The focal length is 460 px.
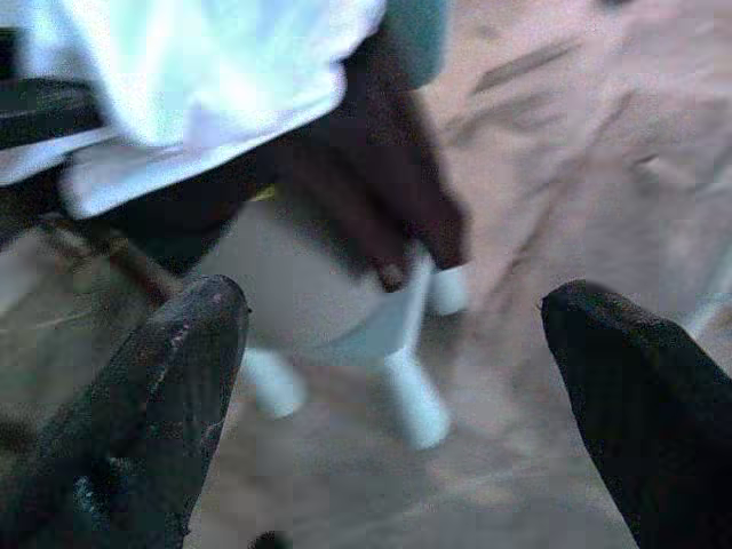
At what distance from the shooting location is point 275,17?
0.850 ft

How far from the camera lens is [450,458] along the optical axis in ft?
2.348

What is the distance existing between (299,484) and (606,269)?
663mm

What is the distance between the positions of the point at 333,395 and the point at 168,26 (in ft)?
2.329

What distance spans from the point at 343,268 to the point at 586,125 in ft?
2.889

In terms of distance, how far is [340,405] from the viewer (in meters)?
0.827

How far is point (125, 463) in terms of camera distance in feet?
0.185

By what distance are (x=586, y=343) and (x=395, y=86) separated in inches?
12.29

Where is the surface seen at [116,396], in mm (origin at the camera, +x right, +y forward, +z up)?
(-33, 61, -17)

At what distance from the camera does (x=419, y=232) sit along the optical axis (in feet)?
1.337

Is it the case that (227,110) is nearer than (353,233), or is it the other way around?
(227,110)

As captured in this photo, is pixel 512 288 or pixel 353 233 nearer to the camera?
pixel 353 233

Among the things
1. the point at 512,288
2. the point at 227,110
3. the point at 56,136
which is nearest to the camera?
the point at 56,136

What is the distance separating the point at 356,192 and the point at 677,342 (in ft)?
0.929

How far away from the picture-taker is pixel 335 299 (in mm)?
481

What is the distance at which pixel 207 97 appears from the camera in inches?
9.00

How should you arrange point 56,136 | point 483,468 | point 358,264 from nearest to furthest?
1. point 56,136
2. point 358,264
3. point 483,468

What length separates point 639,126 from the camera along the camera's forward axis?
1.027m

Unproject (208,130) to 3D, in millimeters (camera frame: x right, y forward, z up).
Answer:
(-82, 241, 72)

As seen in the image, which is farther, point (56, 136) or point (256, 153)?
point (256, 153)

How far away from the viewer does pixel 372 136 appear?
1.080ft

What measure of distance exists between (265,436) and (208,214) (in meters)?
0.657

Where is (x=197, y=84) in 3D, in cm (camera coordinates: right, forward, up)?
(-8.2, 22.4, 9.0)
